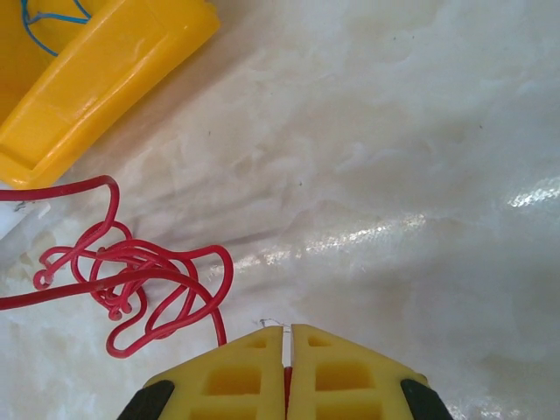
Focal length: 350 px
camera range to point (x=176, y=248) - 16 centimetres
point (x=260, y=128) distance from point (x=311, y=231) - 5 centimetres
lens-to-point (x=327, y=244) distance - 13 centimetres
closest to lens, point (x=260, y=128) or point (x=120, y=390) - Point (x=260, y=128)
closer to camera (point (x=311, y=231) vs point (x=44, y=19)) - Point (x=311, y=231)
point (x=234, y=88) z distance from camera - 15 centimetres
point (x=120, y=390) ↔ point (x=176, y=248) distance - 9 centimetres
